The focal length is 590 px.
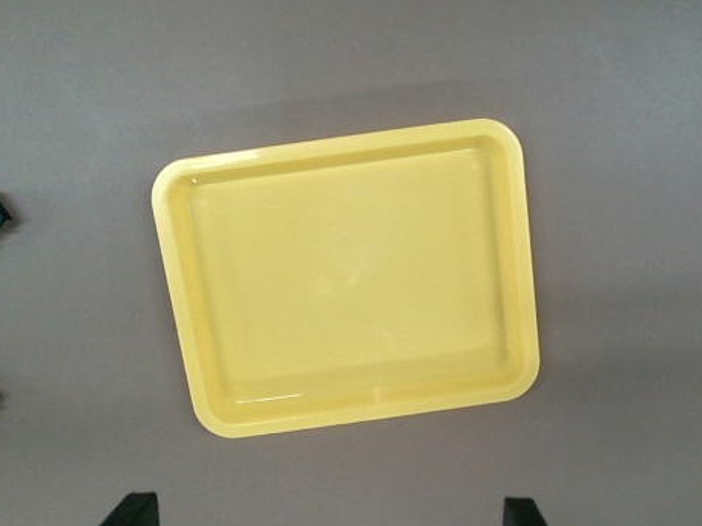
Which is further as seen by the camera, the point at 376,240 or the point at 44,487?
the point at 44,487

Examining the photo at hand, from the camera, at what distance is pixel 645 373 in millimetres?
574

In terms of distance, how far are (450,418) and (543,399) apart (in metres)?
0.096

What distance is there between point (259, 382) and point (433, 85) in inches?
12.91

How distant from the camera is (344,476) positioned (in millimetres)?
594

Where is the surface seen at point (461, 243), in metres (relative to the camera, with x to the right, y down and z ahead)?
(0.106, -0.018, 0.560)

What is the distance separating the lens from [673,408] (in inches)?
22.75

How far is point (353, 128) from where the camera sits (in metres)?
0.549

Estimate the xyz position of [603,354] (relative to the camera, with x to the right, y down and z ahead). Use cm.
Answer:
(25.3, 9.2, 57.2)

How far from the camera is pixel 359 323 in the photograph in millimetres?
572

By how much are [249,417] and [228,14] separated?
373 millimetres

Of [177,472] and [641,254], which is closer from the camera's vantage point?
[641,254]

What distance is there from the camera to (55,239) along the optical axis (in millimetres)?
569

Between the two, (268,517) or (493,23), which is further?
(268,517)

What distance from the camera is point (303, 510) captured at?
60.0 centimetres

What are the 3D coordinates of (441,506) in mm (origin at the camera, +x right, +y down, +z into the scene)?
(95, 255, 596)

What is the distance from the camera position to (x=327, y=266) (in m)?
0.565

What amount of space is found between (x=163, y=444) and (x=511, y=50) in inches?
19.99

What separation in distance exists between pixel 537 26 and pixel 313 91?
21.0cm

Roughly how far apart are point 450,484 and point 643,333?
0.247 metres

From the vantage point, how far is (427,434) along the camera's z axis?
0.586 meters
